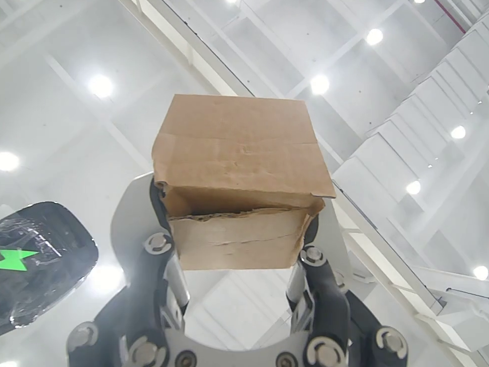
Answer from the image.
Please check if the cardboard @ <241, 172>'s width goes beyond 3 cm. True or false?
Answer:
True
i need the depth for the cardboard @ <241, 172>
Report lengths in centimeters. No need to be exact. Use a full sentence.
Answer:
The cardboard @ <241, 172> lies at roughly 10 cm from the camera.
